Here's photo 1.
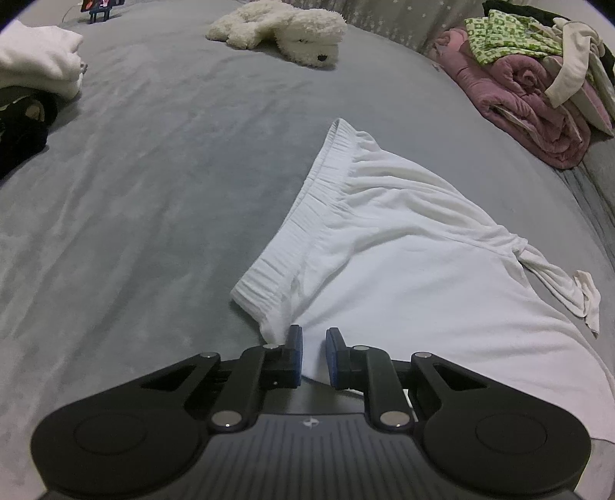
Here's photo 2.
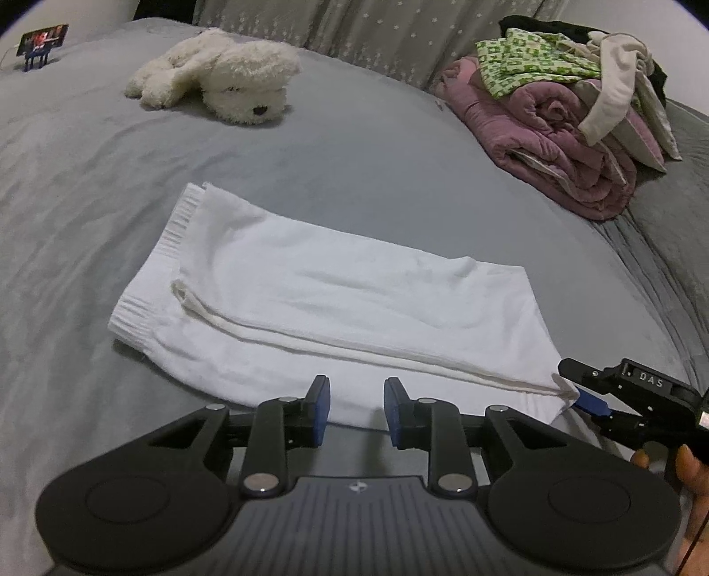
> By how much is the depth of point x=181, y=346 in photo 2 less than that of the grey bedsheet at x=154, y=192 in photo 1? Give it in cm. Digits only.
3.3
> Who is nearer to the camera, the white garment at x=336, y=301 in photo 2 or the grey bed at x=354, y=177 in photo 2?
white garment
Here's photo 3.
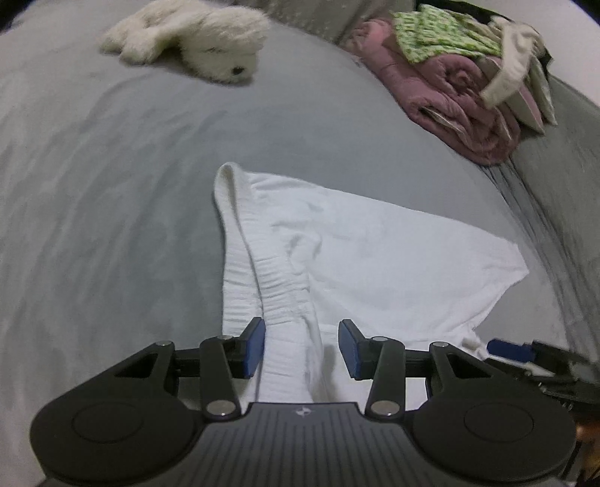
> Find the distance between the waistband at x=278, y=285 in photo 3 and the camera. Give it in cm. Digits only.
17.8
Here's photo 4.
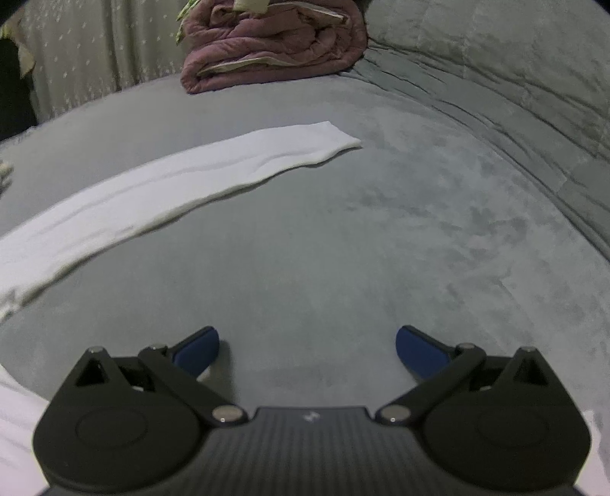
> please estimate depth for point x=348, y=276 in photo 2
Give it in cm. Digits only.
23.6
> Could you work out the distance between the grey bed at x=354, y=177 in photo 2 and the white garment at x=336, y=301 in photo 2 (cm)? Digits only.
20.6
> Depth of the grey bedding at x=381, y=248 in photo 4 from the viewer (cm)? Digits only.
19.5
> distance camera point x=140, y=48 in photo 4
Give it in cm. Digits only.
140.7
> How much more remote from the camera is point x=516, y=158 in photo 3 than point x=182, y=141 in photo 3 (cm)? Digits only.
59.1
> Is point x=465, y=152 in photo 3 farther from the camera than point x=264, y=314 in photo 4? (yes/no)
Yes.
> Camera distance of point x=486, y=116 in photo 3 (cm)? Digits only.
72.0
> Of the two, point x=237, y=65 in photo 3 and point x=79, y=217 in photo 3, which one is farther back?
point x=237, y=65 in photo 3
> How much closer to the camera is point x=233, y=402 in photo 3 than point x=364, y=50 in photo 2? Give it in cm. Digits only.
174.1
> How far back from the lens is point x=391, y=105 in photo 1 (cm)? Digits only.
42.5
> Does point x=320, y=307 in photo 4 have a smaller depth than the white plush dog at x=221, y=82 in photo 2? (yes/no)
Yes.
